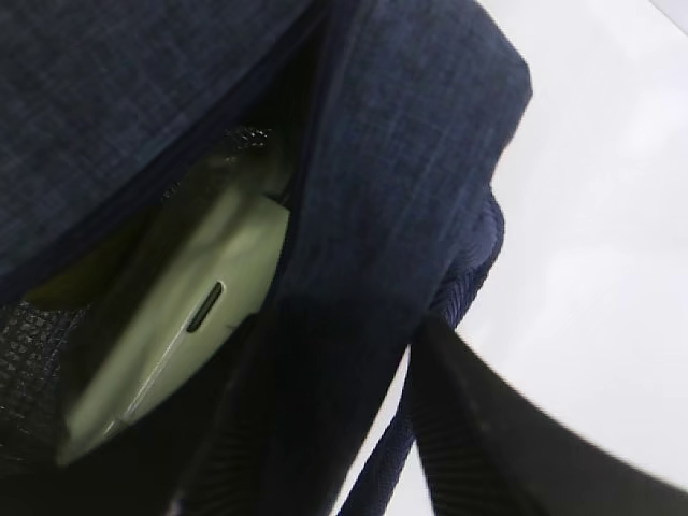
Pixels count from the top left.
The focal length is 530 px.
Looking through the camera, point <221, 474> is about 0.074 m away.
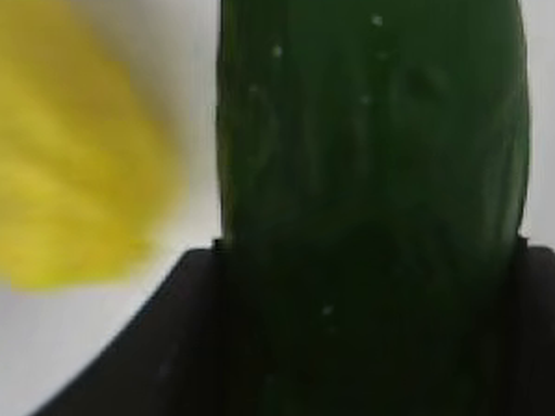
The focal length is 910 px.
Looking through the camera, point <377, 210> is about 0.104 m away.
